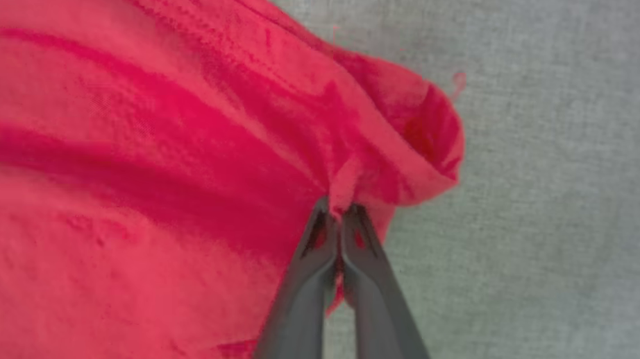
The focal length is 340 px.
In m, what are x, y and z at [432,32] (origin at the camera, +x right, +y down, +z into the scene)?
(0.037, -0.048, 0.111)

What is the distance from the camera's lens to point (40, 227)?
12.3 cm

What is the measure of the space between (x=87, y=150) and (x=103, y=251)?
0.037 meters

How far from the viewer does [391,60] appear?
11.1 cm

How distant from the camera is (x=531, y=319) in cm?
12.1

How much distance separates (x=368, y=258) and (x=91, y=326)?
0.118 metres

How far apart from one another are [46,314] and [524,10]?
0.205 m

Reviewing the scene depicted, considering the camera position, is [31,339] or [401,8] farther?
[31,339]

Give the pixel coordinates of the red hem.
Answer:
[402,134]

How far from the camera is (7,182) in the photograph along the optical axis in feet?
0.387

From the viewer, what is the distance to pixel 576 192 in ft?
0.375

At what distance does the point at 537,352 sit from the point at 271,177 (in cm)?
12.0

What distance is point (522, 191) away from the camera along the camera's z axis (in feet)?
0.377

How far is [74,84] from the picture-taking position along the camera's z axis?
0.114 metres

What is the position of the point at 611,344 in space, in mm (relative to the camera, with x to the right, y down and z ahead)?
(113, 64, 122)

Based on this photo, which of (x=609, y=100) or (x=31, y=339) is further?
(x=31, y=339)

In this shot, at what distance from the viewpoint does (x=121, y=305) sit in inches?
5.01
